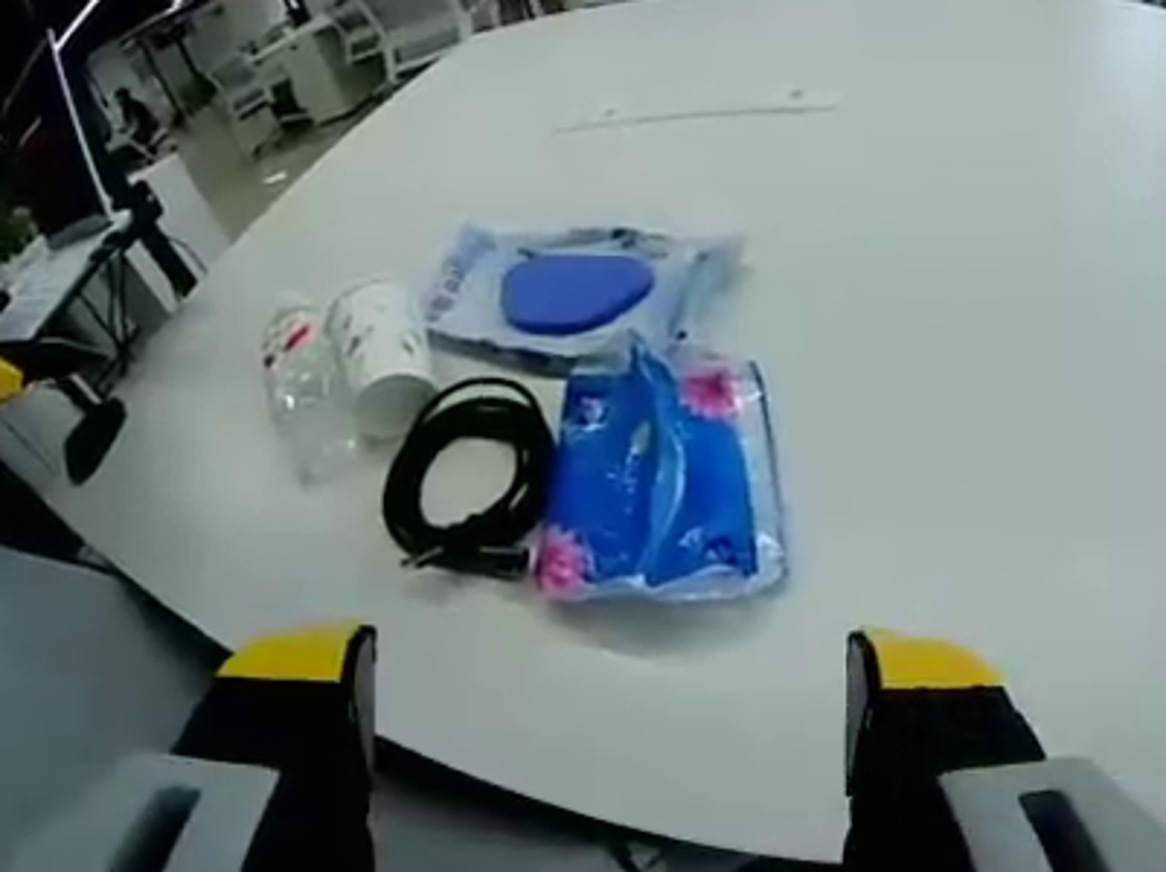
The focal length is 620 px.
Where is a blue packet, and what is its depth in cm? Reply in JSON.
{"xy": [664, 475], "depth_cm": 26.2}
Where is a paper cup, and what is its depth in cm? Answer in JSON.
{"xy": [379, 335], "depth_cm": 34.7}
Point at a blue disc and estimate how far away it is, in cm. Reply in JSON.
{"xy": [571, 292], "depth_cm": 39.8}
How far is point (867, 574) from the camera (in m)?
0.231
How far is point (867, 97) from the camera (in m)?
0.516
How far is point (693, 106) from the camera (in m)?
0.586
